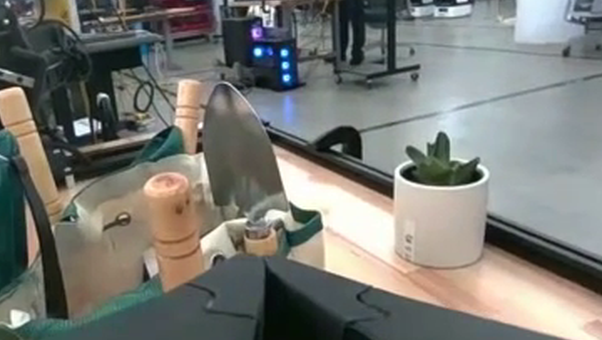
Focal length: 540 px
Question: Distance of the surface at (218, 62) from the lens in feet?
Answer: approximately 18.0 feet

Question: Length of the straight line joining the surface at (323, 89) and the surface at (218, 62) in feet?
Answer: approximately 4.0 feet

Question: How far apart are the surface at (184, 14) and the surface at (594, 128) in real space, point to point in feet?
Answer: approximately 11.6 feet

